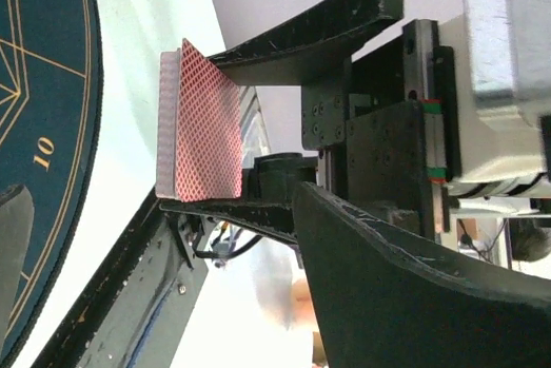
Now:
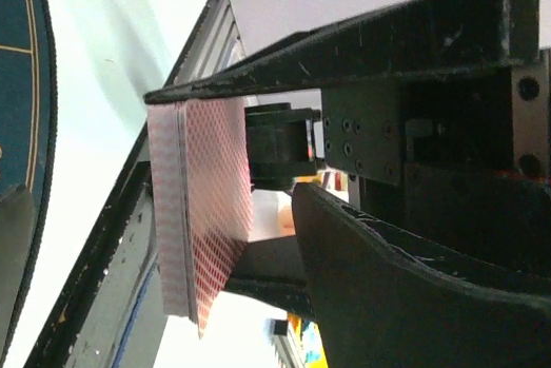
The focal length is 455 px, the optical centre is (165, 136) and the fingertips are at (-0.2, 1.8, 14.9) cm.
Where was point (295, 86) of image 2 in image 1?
[268, 58]
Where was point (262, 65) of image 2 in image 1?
[245, 44]
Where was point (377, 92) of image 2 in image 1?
[334, 79]
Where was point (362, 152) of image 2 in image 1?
[323, 126]
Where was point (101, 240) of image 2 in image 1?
[123, 258]
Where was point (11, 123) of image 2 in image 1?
[63, 128]
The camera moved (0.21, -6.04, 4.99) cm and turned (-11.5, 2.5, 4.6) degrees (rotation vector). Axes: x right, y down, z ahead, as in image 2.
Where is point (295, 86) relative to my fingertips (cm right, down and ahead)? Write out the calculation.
Same point in image 1: (268, 58)
Lens distortion: small
With the camera's turn undone = (268, 58) rotated by (11.5, -2.5, -4.6) degrees = (242, -47)
Shift in y = -47 - 86 = -133 px
Pixels from centre = -47 - 136 = -183 px
Depth = (focal length · move down - pixels from centre · move ahead) / shift = (455 · (-6.04) - (-183) · 4.99) / (-133) = (-2748.2 - (-913.17)) / (-133) = -1835.03 / (-133) = 13.8 cm
Right of the camera = (x - centre x) · depth / focal length = (295 - 165) · 13.8 / 455 = 3.9 cm
Down from the camera = (y - centre y) · depth / focal length = (86 - 136) · 13.8 / 455 = -1.5 cm
From the fingertips = (right, down, depth) - fingertips = (3.9, -1.5, 13.8) - (-0.2, 1.8, 14.9) = (4.1, -3.3, -1.1) cm
Would closing now pinch that exact spot? no
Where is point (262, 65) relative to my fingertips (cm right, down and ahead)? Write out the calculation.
Same point in image 1: (245, 44)
Lens distortion: small
With the camera's turn undone = (245, 44) rotated by (11.5, -2.5, -4.6) degrees = (217, -61)
Shift in y = -61 - 65 = -126 px
Pixels from centre = -61 - 136 = -197 px
Depth = (focal length · move down - pixels from centre · move ahead) / shift = (455 · (-6.04) - (-197) · 4.99) / (-126) = (-2748.2 - (-983.03)) / (-126) = -1765.17 / (-126) = 14.0 cm
Right of the camera = (x - centre x) · depth / focal length = (262 - 165) · 14.0 / 455 = 3.0 cm
Down from the camera = (y - centre y) · depth / focal length = (65 - 136) · 14.0 / 455 = -2.2 cm
From the fingertips = (right, down, depth) - fingertips = (3.0, -2.2, 14.0) - (-0.2, 1.8, 14.9) = (3.2, -4.0, -0.9) cm
Would closing now pinch that exact spot? no
